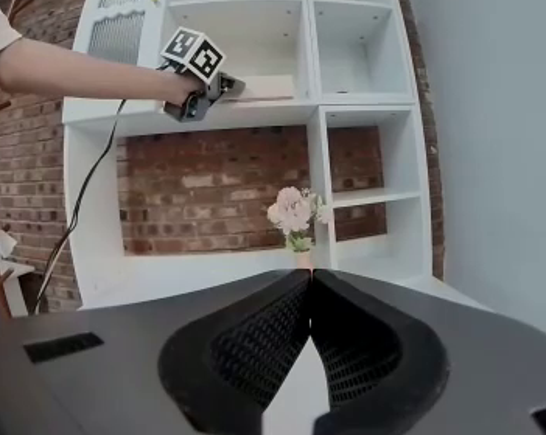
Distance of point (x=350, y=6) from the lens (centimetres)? about 48.6 centimetres
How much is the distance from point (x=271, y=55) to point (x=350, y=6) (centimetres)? about 33.0 centimetres
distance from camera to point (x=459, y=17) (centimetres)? about 50.0 centimetres
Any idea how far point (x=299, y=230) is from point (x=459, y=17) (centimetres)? about 98.1 centimetres
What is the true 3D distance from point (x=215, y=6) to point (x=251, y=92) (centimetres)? about 30.5 centimetres
